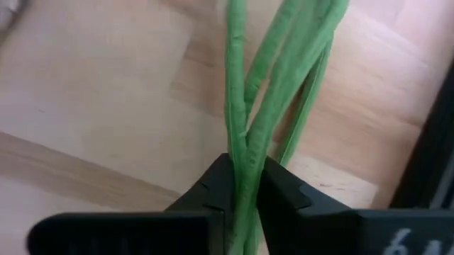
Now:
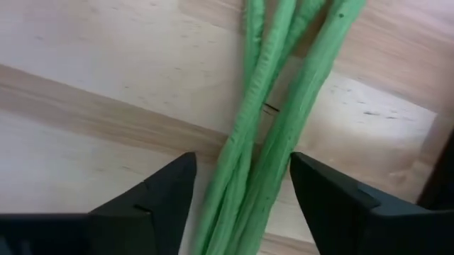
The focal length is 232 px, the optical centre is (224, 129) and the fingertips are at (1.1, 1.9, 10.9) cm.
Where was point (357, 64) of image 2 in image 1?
[313, 145]
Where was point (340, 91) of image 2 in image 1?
[300, 166]
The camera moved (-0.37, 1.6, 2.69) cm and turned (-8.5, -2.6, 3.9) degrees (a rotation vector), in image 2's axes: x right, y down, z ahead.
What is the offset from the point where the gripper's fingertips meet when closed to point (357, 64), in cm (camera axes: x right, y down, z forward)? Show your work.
Same point in image 1: (313, 145)
Lens distortion: small
Corrected for the turn = (313, 145) rotated by (8.5, 2.6, -3.9) degrees = (325, 104)
Disparity in y = 104 - 64 = 40 px
Pixels from centre = 104 - 129 = -25 px
Depth = (focal length * move down - pixels from centre * move ahead) / disparity = (232 * 1.6 - (-25) * 2.69) / 40 = (371.2 - (-67.25)) / 40 = 438.45 / 40 = 11.0 cm
Right of the camera = (x - centre x) * depth / focal length = (357 - 224) * 11.0 / 232 = 6.3 cm
Down from the camera = (y - centre y) * depth / focal length = (64 - 129) * 11.0 / 232 = -3.1 cm
From the fingertips = (right, down, depth) - fingertips = (6.3, -3.1, 11.0) - (1.1, 1.9, 10.9) = (5.2, -5.0, 0.1) cm
Between the fingers? no
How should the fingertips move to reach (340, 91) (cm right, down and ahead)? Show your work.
Same point in image 1: (300, 166)
Lens distortion: small
Corrected for the turn = (300, 166) rotated by (8.5, 2.6, -3.9) degrees = (312, 126)
Disparity in y = 126 - 91 = 35 px
Pixels from centre = 126 - 129 = -3 px
Depth = (focal length * move down - pixels from centre * move ahead) / disparity = (232 * 1.6 - (-3) * 2.69) / 35 = (371.2 - (-8.07)) / 35 = 379.27 / 35 = 10.8 cm
Right of the camera = (x - centre x) * depth / focal length = (340 - 224) * 10.8 / 232 = 5.4 cm
Down from the camera = (y - centre y) * depth / focal length = (91 - 129) * 10.8 / 232 = -1.8 cm
From the fingertips = (right, down, depth) - fingertips = (5.4, -1.8, 10.8) - (1.1, 1.9, 10.9) = (4.3, -3.7, -0.1) cm
Between the fingers? no
